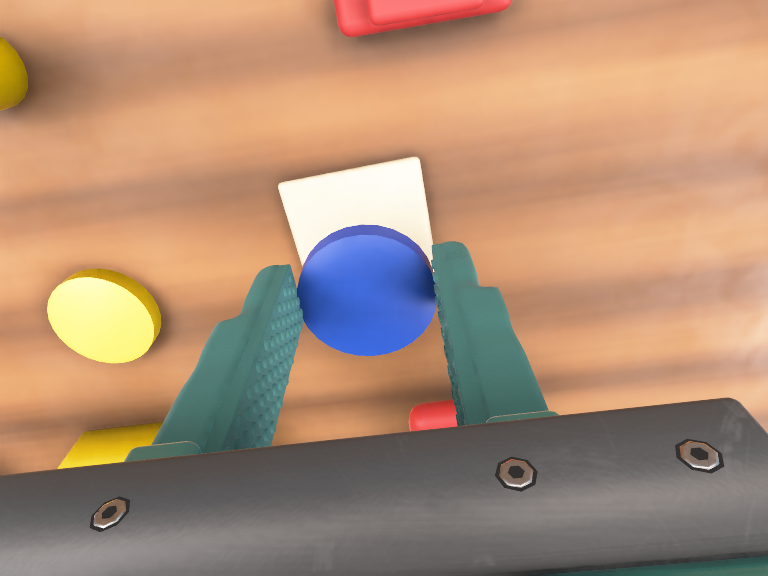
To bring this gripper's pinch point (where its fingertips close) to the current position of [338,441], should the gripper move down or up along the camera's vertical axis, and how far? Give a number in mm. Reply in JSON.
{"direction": "down", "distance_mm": 23}

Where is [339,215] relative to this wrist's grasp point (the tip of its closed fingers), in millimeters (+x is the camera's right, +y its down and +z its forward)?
(-12, -26, 38)

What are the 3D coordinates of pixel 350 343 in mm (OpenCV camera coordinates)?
(-11, 18, 158)

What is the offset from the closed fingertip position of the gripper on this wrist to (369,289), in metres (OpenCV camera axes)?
(0.001, 0.002, -0.004)

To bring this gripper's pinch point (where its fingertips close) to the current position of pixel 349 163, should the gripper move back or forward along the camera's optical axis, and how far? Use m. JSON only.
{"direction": "forward", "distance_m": 0.032}

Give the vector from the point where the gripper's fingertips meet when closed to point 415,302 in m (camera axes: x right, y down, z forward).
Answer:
(0.016, 0.006, -0.002)

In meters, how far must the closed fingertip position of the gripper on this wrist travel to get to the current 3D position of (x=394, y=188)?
0.049

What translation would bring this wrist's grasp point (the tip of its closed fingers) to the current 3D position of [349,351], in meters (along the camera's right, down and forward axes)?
(-0.006, 0.023, 0.009)

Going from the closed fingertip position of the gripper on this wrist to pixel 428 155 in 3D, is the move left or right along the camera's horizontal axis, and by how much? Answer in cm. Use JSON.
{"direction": "right", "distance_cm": 2.3}

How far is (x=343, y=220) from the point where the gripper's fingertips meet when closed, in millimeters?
47

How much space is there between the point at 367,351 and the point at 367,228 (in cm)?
4.2

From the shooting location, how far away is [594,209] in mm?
194

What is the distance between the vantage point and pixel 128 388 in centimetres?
23.7

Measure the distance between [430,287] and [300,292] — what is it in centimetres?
4.0

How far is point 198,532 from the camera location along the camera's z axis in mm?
57

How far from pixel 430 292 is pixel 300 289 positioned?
4.0 centimetres

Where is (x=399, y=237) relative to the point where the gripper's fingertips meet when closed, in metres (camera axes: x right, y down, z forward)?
(0.010, -0.013, -0.006)

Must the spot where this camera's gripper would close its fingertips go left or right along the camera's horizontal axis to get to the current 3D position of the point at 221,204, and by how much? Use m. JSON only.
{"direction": "left", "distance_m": 0.058}

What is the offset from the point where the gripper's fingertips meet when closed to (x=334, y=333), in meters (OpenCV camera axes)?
(-0.010, 0.017, 0.004)

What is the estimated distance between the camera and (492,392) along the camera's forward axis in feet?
0.284
